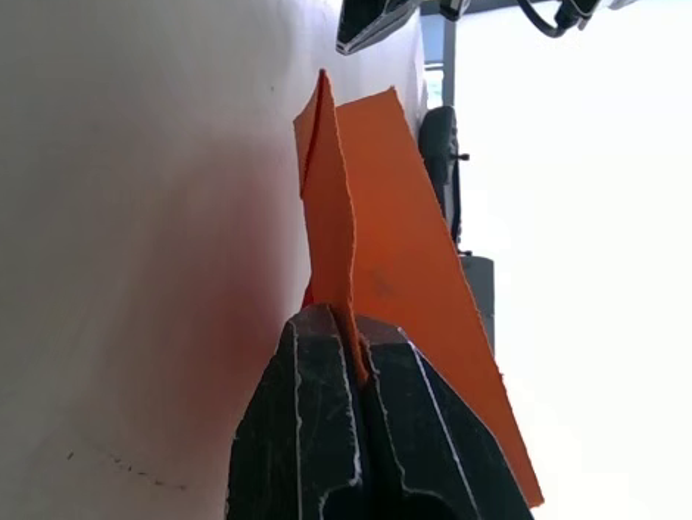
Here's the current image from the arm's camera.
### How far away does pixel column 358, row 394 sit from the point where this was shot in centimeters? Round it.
7 centimeters.

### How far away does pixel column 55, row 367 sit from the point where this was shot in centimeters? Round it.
8 centimeters.

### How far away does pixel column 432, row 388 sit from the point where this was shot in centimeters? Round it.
7 centimeters.

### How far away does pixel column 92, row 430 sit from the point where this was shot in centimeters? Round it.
9 centimeters.

